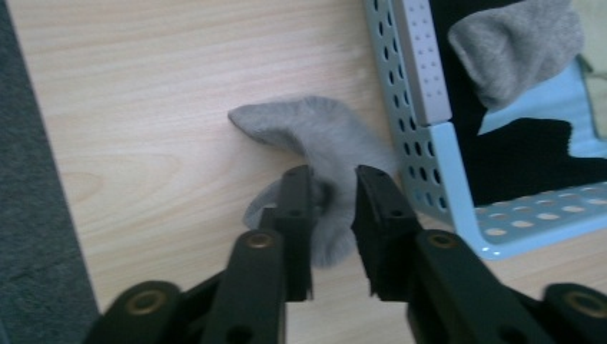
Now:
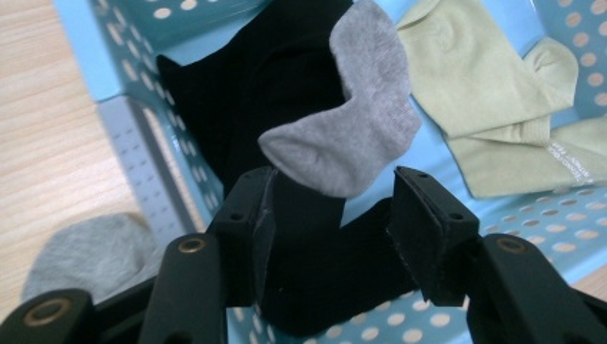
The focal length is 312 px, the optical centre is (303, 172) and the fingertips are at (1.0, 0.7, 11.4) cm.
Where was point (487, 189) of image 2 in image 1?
out of view
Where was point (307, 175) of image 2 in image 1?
[487, 66]
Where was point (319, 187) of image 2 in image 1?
[491, 81]
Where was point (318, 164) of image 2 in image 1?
[503, 55]
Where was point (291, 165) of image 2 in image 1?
[478, 53]
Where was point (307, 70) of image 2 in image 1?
out of view
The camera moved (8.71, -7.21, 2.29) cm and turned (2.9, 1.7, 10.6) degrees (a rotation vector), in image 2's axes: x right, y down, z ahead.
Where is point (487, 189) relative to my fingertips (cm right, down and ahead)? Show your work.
Match in image 1: out of view, so can't triangulate
Depth by eye ≈ 21.5 cm
Right of the camera = (x - centre x) · depth / focal length = (487 - 303) · 21.5 / 312 = 12.7 cm
Down from the camera = (y - centre y) · depth / focal length = (189 - 172) · 21.5 / 312 = 1.2 cm
From the fingertips = (right, down, depth) - fingertips = (12.7, 1.2, 21.5) - (1.0, 0.7, 11.4) = (11.7, 0.5, 10.1) cm
Between the fingers? no
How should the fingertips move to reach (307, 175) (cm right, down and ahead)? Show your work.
Match in image 1: (487, 66)
Lens distortion: small
Without the rotation = (487, 66) rotated by (-2.9, -1.7, -10.6) degrees = (451, 55)
Parallax in x = 451 - 307 = 144 px
Pixels from centre = 451 - 303 = 148 px
Depth = (focal length · move right - pixels from centre · move ahead) / parallax = (312 · 8.71 - 148 · 2.29) / 144 = (2717.52 - 338.92) / 144 = 2378.6 / 144 = 16.5 cm
Right of the camera = (x - centre x) · depth / focal length = (307 - 303) · 16.5 / 312 = 0.2 cm
Down from the camera = (y - centre y) · depth / focal length = (175 - 172) · 16.5 / 312 = 0.2 cm
From the fingertips = (right, down, depth) - fingertips = (0.2, 0.2, 16.5) - (1.0, 0.7, 11.4) = (-0.8, -0.5, 5.1) cm
Between the fingers? no
